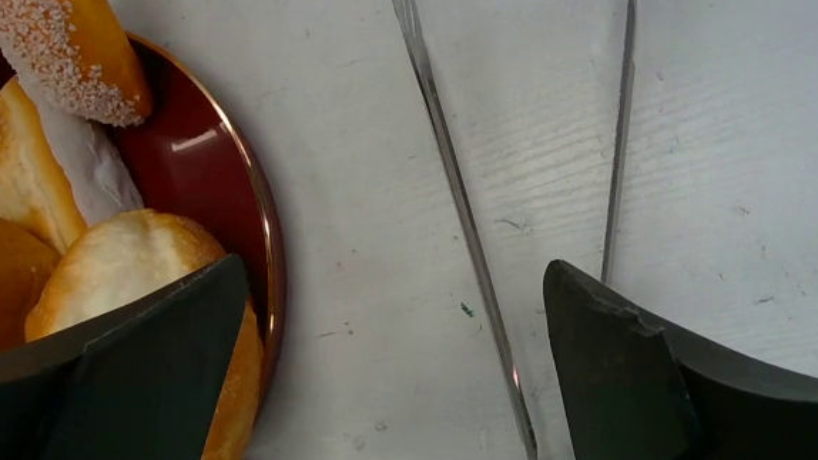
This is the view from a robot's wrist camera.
In a y-up frame laid over the photo, is the y component of the offset vector from the oblong roll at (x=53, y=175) toward the golden bun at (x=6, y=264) positive or negative?
A) negative B) positive
A)
Which way should the golden bun slide to get closer to the centre of the photo, right or left?
A) left B) right
B)
